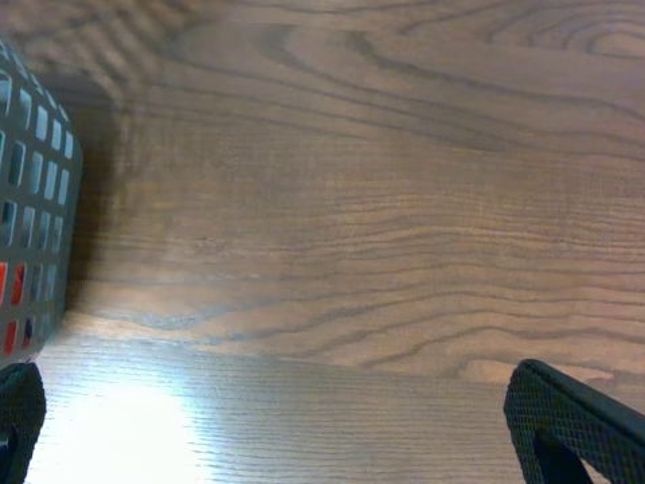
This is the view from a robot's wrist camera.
Find the real distance, not the image one, between point x=321, y=433 and point x=403, y=153. I need it in centimetres.
24.2 cm
Find the real distance, not the image one, between point x=4, y=413 and point x=430, y=386. I need it in centimetres.
33.6 cm
Find the real distance, not the image one, between point x=391, y=365 and point x=132, y=225. I need it in centimetres.
24.6 cm
